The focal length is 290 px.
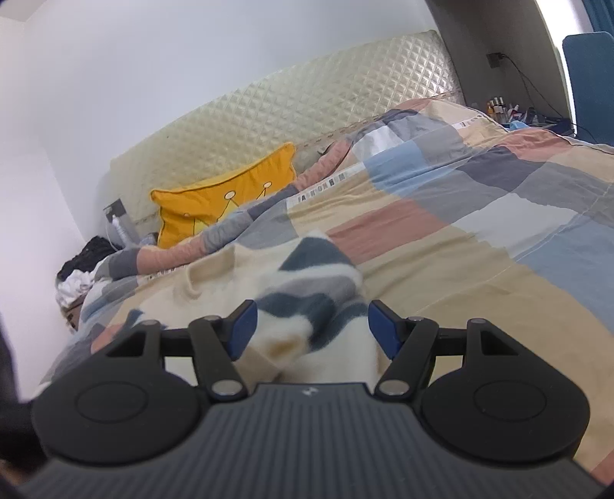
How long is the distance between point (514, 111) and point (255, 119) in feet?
4.543

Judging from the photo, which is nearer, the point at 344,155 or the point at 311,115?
the point at 344,155

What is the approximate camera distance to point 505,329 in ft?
0.724

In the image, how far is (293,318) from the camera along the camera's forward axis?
310mm

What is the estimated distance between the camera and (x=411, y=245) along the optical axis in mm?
436

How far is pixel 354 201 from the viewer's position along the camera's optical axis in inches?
28.09

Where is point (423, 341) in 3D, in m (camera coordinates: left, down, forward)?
(-0.033, 0.031, 0.076)

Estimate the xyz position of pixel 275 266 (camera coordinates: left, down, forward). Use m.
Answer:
(0.065, 0.054, 0.508)

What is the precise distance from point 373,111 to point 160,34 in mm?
1169

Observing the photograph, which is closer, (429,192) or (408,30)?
(429,192)

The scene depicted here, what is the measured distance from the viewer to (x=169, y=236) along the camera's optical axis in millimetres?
1040

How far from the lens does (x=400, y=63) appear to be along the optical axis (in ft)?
3.655

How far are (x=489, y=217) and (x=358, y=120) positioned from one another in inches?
35.80

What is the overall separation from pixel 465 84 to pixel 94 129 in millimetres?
2014

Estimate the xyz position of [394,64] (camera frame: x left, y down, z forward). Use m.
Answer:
(-0.383, -0.802, 1.115)

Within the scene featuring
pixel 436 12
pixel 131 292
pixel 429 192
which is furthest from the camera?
pixel 436 12

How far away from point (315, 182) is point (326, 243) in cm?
44.8

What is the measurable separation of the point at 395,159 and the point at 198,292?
23.58 inches

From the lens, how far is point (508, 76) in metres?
1.134

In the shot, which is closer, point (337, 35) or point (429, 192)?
point (429, 192)

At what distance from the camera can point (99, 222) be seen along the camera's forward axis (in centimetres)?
133.3

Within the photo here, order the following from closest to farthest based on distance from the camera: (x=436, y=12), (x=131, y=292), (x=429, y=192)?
(x=429, y=192), (x=131, y=292), (x=436, y=12)

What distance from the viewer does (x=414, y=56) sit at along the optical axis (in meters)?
1.105
